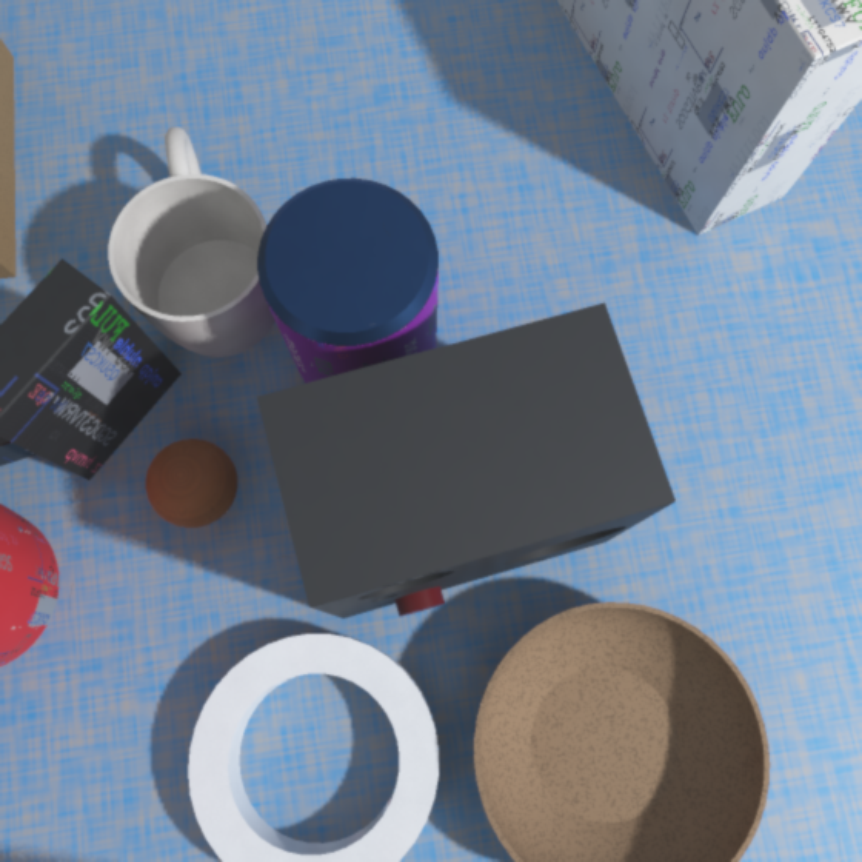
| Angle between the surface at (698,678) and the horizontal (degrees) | 47 |
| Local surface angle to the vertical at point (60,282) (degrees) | 90 |
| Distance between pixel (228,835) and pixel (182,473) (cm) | 15.9 |
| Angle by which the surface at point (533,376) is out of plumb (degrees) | 90 |
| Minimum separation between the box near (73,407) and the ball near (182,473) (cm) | 2.8 |
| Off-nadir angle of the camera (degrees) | 14 |
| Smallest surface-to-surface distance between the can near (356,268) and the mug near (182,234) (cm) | 0.8 |
